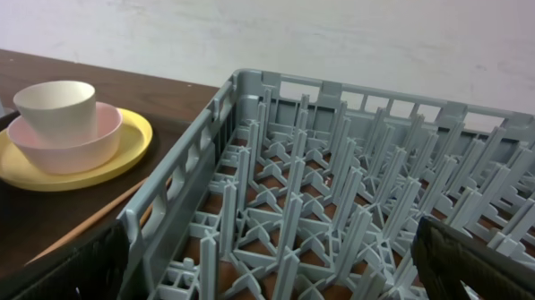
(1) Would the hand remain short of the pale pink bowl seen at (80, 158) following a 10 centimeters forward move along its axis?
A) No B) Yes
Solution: B)
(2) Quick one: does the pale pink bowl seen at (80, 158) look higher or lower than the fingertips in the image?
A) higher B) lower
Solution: A)
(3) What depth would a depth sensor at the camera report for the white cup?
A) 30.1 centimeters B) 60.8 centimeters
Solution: A)
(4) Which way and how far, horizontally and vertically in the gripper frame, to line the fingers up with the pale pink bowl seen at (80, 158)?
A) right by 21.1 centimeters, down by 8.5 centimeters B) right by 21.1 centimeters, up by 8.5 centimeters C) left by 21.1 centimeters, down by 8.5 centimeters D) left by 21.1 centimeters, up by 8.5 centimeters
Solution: C)
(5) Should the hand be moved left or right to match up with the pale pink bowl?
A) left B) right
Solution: A)
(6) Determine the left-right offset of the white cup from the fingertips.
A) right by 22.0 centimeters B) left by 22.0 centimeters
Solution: B)
